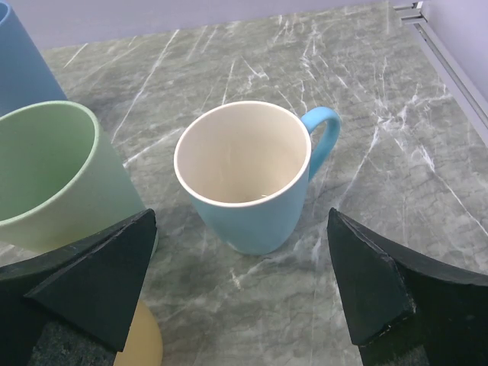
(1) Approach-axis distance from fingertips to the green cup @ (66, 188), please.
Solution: Something like 0.8 centimeters.
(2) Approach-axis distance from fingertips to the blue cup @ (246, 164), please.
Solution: Something like 8.3 centimeters.
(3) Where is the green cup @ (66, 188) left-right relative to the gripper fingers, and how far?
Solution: Roughly 8.4 centimeters left.
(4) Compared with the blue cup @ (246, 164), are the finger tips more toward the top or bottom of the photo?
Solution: The finger tips are closer to the bottom edge than the blue cup @ (246, 164).
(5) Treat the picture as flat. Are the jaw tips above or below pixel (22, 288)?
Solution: In the picture, the jaw tips are above pixel (22, 288).
